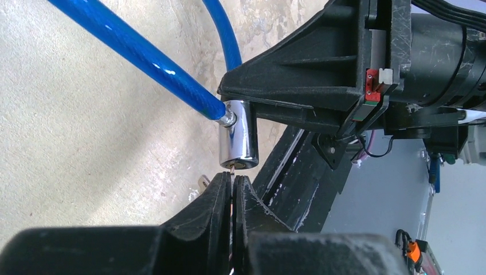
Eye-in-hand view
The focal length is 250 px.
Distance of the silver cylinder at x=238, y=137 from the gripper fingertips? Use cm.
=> 2.6 centimetres.
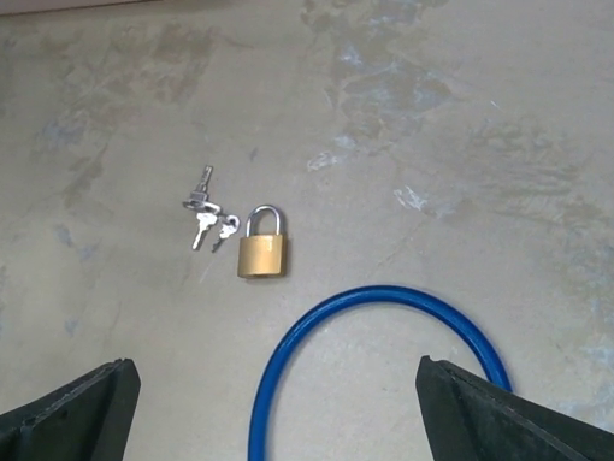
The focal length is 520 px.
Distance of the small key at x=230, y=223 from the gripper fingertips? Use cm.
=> 29.0 centimetres.
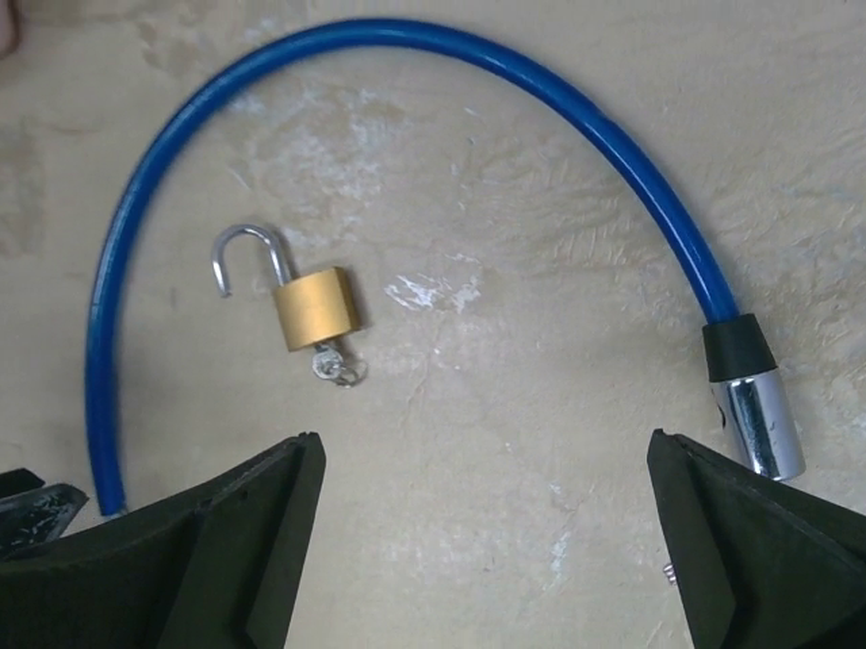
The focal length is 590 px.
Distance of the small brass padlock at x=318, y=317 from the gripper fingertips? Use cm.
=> 15.0 centimetres.
